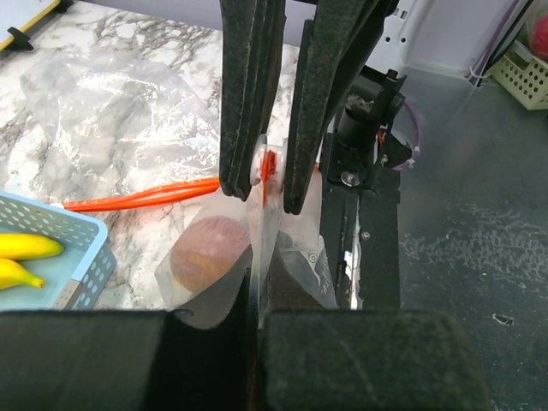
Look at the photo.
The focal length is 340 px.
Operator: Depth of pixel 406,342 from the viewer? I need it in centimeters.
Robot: 3.1 cm
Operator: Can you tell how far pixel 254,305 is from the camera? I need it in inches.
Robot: 3.4 in
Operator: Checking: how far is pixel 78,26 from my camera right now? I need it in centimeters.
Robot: 66.4 cm
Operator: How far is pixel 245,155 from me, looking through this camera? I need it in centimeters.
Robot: 8.8 cm
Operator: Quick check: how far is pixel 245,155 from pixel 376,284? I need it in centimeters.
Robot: 38.1 cm
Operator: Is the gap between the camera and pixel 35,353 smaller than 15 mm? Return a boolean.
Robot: false
